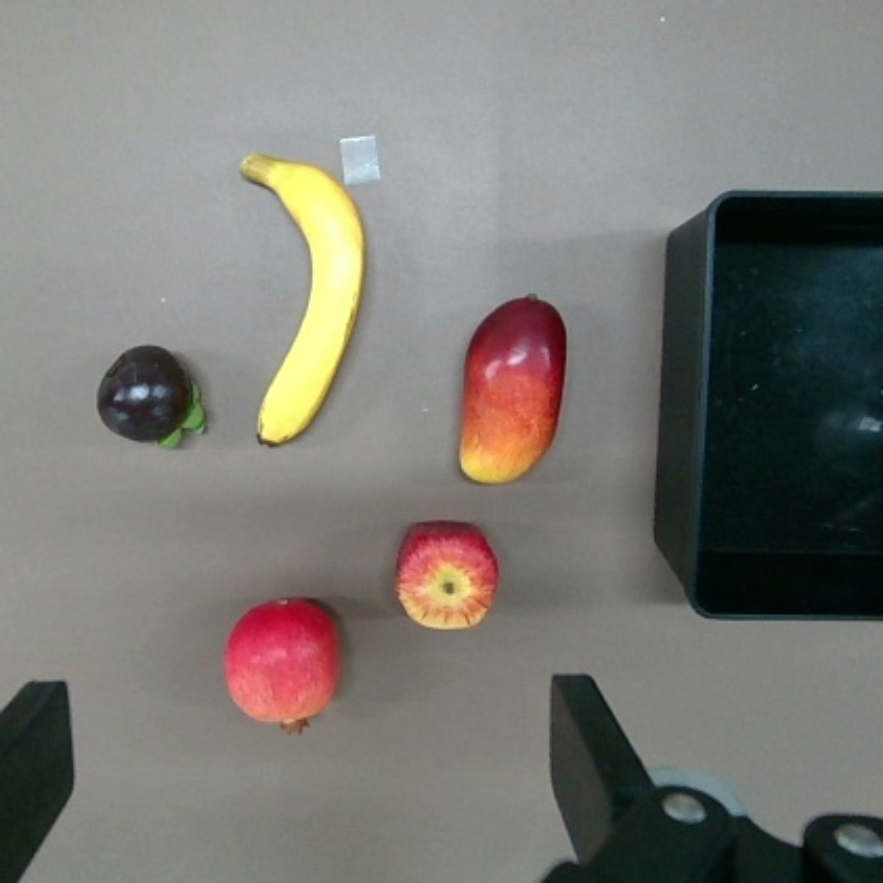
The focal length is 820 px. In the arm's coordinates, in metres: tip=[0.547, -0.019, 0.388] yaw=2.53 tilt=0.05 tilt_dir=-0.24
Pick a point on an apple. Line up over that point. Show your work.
Apple: pixel (447, 558)
Where the gripper would land: (382, 417)
Offset right in the picture ≈ 0.041 m
Offset up in the picture ≈ -0.081 m
Picture right, in the arm's axes = (cos(yaw), sin(yaw)) = (cos(2.53), sin(2.53)) = (-0.819, 0.574)
Picture up, in the arm's axes = (-sin(yaw), cos(yaw)) = (-0.574, -0.819)
Move = offset right × picture right + offset up × picture up = 0.041 × (-0.819, 0.574) + (-0.081) × (-0.574, -0.819) = (0.013, 0.090) m
Target = tip + move = (0.547, -0.019) + (0.013, 0.090) = (0.560, 0.071) m
Length of the move = √(0.013² + 0.090²) = 0.091 m
Lined up before the move (within 0.02 m)? 0.091 ≥ 0.02, so no
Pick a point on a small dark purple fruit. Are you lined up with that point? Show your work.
Small dark purple fruit: pixel (147, 401)
Where the gripper would land: (382, 417)
Offset right in the picture ≈ -0.144 m
Offset up in the picture ≈ 0.020 m
Picture right, in the arm's axes = (cos(yaw), sin(yaw)) = (cos(2.53), sin(2.53)) = (-0.819, 0.574)
Picture up, in the arm's axes = (-sin(yaw), cos(yaw)) = (-0.574, -0.819)
Move = offset right × picture right + offset up × picture up = -0.144 × (-0.819, 0.574) + 0.020 × (-0.574, -0.819) = (0.106, -0.099) m
Target = tip + move = (0.547, -0.019) + (0.106, -0.099) = (0.653, -0.118) m
Length of the move = √(0.106² + (-0.099)²) = 0.145 m
Lined up (within 0.02 m)? 0.145 ≥ 0.02, so no
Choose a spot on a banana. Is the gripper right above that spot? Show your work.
Banana: pixel (311, 196)
Where the gripper would land: (382, 417)
Offset right in the picture ≈ -0.041 m
Offset up in the picture ≈ 0.146 m
Picture right, in the arm's axes = (cos(yaw), sin(yaw)) = (cos(2.53), sin(2.53)) = (-0.819, 0.574)
Picture up, in the arm's axes = (-sin(yaw), cos(yaw)) = (-0.574, -0.819)
Move = offset right × picture right + offset up × picture up = -0.041 × (-0.819, 0.574) + 0.146 × (-0.574, -0.819) = (-0.050, -0.143) m
Target = tip + move = (0.547, -0.019) + (-0.050, -0.143) = (0.497, -0.162) m
Length of the move = √((-0.050)² + (-0.143)²) = 0.151 m
Lined up (within 0.02 m)? 0.151 ≥ 0.02, so no
